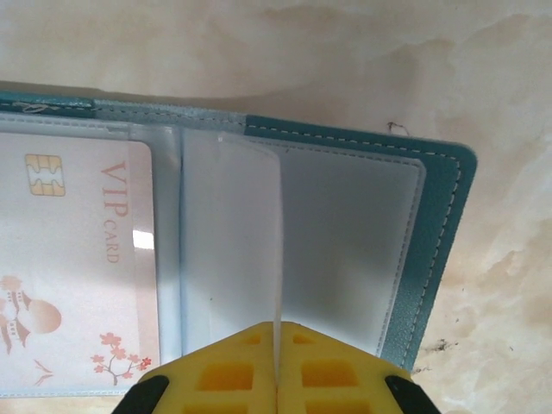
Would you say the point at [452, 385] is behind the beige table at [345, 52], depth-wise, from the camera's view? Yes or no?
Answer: Yes.
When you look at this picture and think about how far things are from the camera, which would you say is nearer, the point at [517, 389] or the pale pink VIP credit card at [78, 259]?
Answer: The pale pink VIP credit card at [78, 259].
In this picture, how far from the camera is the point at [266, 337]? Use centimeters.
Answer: 8 centimeters.
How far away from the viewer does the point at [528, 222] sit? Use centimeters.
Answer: 13 centimeters.
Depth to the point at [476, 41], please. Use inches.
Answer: 4 inches.
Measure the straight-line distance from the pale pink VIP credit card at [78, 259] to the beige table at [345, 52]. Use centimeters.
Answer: 10 centimeters.
